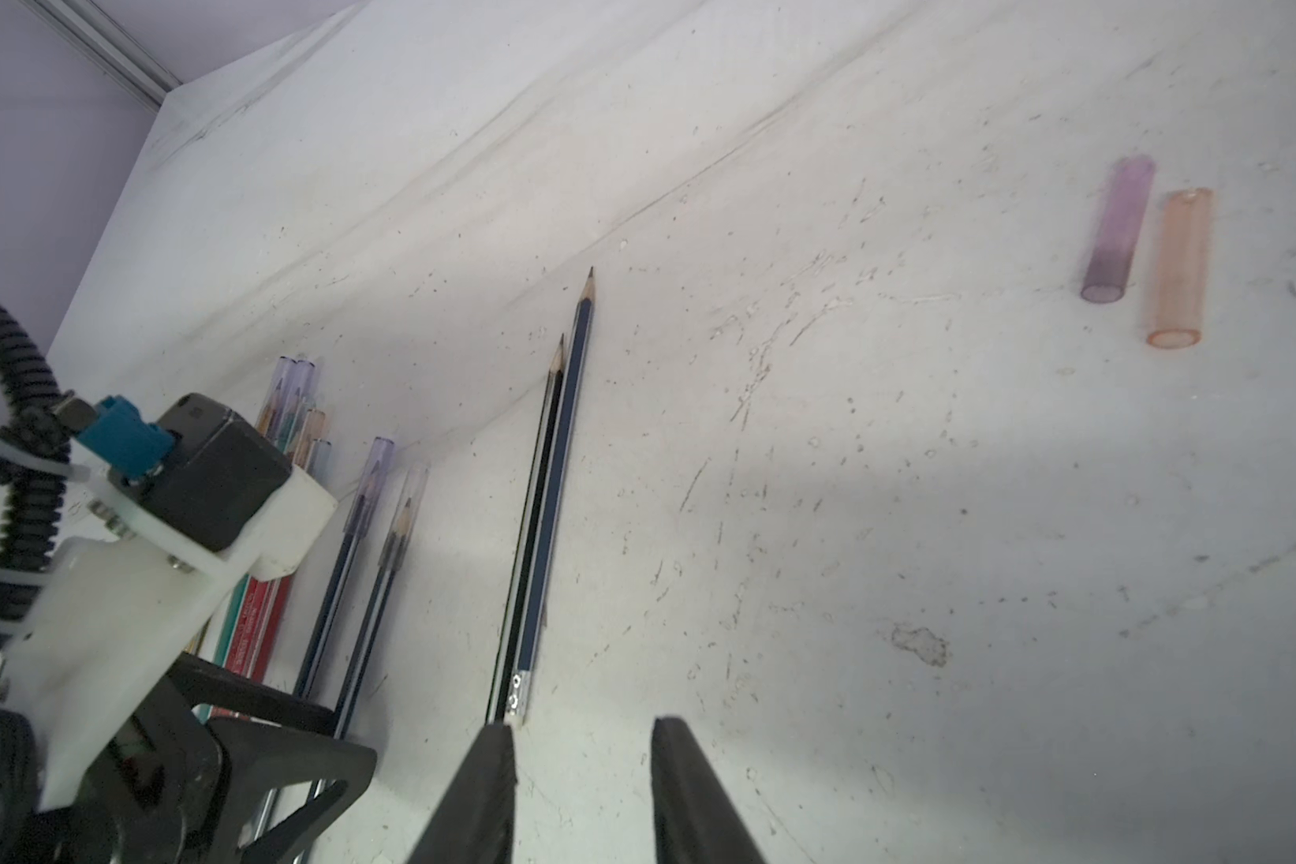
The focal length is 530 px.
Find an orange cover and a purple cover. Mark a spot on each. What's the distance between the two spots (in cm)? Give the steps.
Orange cover: at (1178, 266), depth ~ 16.0 cm
Purple cover: at (1118, 231), depth ~ 17.0 cm
Gap across the image ~ 1.6 cm
Depth gap = 17.0 - 16.0 = 1.0 cm
Total distance = sqrt(gap across the image**2 + depth gap**2) = sqrt(1.6**2 + 1.0**2) = 1.9 cm
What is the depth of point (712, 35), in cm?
27.3
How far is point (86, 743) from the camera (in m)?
0.129
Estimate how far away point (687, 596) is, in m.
0.190
